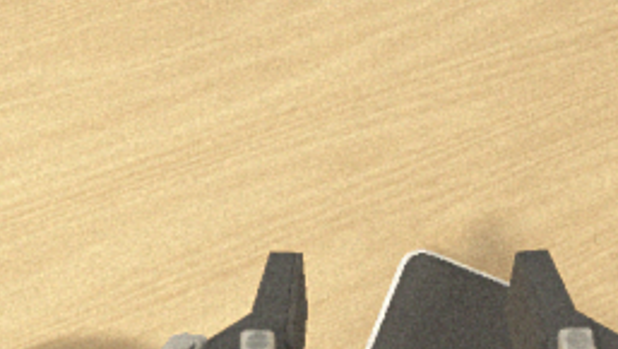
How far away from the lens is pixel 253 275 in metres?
0.25

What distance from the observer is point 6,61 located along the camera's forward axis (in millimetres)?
287

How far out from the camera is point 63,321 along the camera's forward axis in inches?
9.53

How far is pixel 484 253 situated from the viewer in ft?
0.82

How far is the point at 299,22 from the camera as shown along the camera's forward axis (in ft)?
0.97

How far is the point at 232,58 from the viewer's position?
28.8 cm

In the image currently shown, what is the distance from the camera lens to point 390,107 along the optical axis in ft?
0.91
